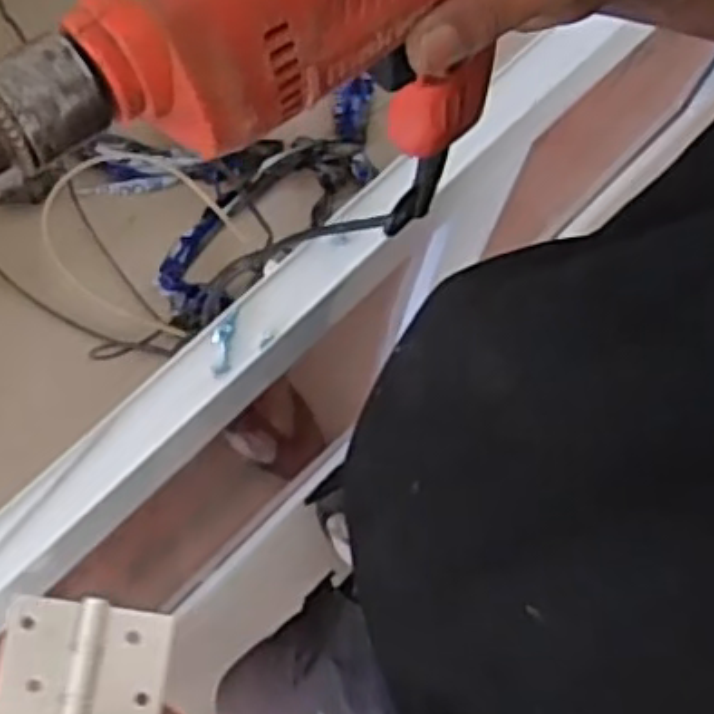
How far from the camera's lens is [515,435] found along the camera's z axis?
0.383m

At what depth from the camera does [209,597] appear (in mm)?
1225

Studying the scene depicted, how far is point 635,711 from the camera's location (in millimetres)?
302

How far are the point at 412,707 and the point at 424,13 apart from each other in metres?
0.308

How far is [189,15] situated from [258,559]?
1034 millimetres

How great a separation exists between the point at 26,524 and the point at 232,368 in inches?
5.67

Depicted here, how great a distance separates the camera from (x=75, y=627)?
46.5 cm

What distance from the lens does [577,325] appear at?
1.116 ft

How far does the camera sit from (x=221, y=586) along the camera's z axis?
48.57 inches

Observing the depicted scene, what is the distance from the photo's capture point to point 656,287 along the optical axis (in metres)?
0.294

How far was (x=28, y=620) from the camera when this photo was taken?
1.507ft

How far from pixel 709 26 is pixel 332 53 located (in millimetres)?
214

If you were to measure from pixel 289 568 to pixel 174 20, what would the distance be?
3.435ft

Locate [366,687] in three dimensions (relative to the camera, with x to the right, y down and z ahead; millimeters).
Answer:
(5, 185, 594)

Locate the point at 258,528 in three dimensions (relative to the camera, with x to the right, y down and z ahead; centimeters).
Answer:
(-12.4, 20.9, 127.6)

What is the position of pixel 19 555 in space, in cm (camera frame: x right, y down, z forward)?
(-18.8, 10.9, 56.7)

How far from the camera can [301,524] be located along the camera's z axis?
4.200ft

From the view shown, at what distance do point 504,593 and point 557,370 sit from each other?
0.079 m
